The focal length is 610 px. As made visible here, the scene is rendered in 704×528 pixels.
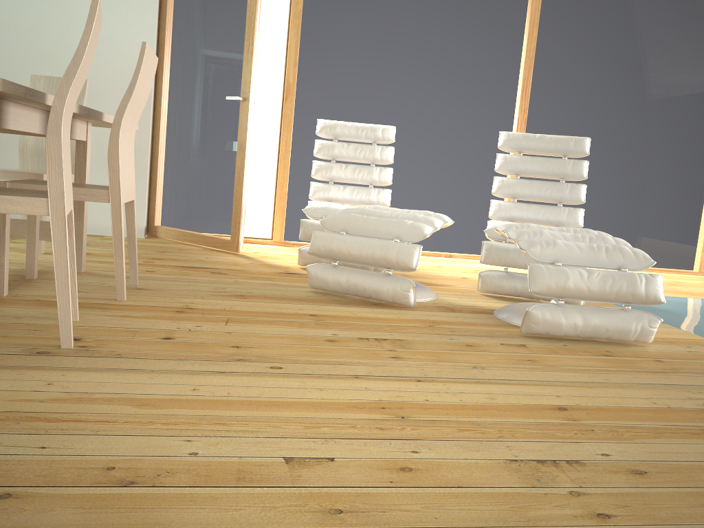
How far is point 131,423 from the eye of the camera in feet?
4.37

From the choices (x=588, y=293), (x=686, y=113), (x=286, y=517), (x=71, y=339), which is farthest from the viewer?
(x=686, y=113)

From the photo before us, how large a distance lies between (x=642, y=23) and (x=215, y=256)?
3957 millimetres

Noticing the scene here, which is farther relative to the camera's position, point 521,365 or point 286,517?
point 521,365

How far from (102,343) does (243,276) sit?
1403mm

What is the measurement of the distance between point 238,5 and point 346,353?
2789 millimetres

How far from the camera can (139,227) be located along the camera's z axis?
4.39 m

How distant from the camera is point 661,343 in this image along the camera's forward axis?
2591 mm

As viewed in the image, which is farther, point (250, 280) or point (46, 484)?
point (250, 280)

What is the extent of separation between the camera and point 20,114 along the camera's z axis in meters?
2.11

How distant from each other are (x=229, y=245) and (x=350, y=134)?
3.81 feet

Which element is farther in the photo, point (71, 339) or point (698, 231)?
point (698, 231)

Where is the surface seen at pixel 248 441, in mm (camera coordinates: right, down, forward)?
(-220, 416, 1294)

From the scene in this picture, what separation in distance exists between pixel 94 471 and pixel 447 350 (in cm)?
132

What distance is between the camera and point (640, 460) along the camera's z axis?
4.55 ft

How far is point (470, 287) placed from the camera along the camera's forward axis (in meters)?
3.57

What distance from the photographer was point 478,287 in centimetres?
337

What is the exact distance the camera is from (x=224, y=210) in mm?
4069

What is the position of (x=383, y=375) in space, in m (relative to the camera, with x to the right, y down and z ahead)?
(0.09, 0.39, 1.82)

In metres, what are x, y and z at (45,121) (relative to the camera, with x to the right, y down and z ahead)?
(-1.17, -0.48, 2.34)

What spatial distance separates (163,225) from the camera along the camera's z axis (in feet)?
14.5

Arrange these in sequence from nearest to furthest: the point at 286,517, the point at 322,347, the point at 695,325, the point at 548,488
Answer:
the point at 286,517 < the point at 548,488 < the point at 322,347 < the point at 695,325

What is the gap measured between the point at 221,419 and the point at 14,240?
2947 millimetres
